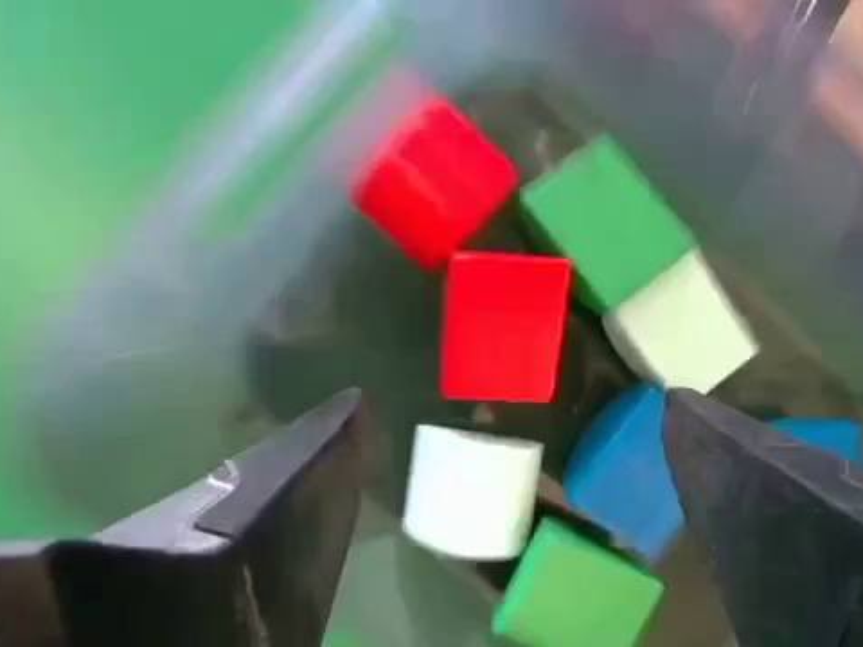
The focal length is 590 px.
- With depth held fixed, what translation aligns the gripper with the blue block at 624,469, in millimetres? A rough figure will do.
- 29 millimetres right and 34 millimetres down, then it's aligned.
- How far forward, along the gripper's axis, is the blue block at 624,469 from the tips of the jaws, in millimetres? A rough figure will do.
- About 34 millimetres, forward only.
